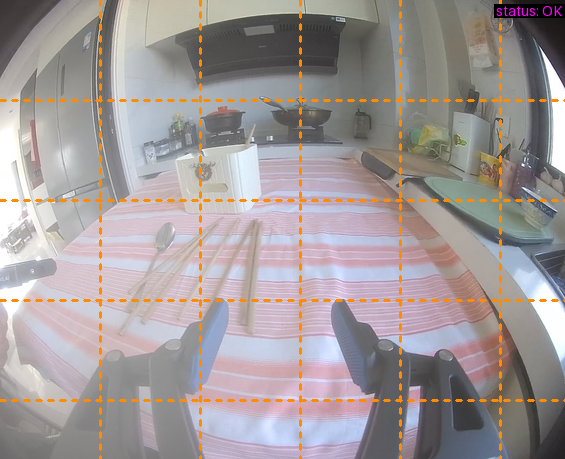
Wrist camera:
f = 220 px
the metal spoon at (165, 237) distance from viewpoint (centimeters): 34.6
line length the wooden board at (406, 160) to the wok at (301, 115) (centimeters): 58.9
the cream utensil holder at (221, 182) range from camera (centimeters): 39.6
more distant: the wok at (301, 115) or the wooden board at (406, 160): wok
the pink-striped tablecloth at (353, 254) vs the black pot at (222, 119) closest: pink-striped tablecloth
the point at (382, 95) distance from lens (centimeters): 83.4
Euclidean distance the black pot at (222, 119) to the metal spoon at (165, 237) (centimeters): 88.5
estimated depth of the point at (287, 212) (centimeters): 42.1
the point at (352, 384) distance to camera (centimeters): 14.6
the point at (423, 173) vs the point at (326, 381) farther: point at (423, 173)
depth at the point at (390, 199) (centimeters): 46.0
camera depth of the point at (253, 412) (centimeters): 13.2
